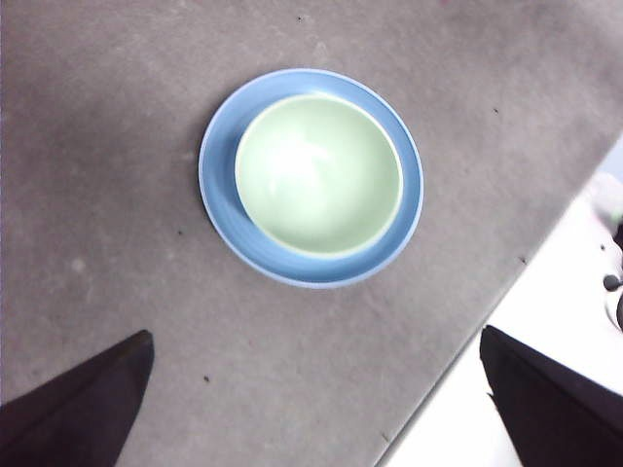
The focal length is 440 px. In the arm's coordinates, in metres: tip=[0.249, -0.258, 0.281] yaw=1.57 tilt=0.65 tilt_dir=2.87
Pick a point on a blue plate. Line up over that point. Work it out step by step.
Blue plate: pixel (293, 268)
Spot straight below the gripper: (260, 350)
Offset right in the picture ≈ 0.026 m
Offset up in the picture ≈ 0.068 m
Picture right, in the arm's axes = (cos(yaw), sin(yaw)) = (cos(1.57), sin(1.57)) = (0.001, 1.000)
Picture up, in the arm's axes = (-sin(yaw), cos(yaw)) = (-1.000, 0.001)
Move = offset right × picture right + offset up × picture up = 0.026 × (0.001, 1.000) + 0.068 × (-1.000, 0.001) = (-0.068, 0.026) m
Goal = tip + move = (0.249, -0.258) + (-0.068, 0.026) = (0.181, -0.232) m
Distance to move = √((-0.068)² + 0.026²) = 0.073 m
Lined up before moving (within 0.02 m)? 0.073 ≥ 0.02, so no
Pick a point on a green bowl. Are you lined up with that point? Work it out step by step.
Green bowl: pixel (318, 170)
Spot straight below the gripper: (260, 350)
Offset right in the picture ≈ 0.048 m
Offset up in the picture ≈ 0.159 m
Picture right, in the arm's axes = (cos(yaw), sin(yaw)) = (cos(1.57), sin(1.57)) = (0.001, 1.000)
Picture up, in the arm's axes = (-sin(yaw), cos(yaw)) = (-1.000, 0.001)
Move = offset right × picture right + offset up × picture up = 0.048 × (0.001, 1.000) + 0.159 × (-1.000, 0.001) = (-0.159, 0.048) m
Goal = tip + move = (0.249, -0.258) + (-0.159, 0.048) = (0.090, -0.210) m
Distance to move = √((-0.159)² + 0.048²) = 0.166 m
Lined up (within 0.02 m)? 0.166 ≥ 0.02, so no
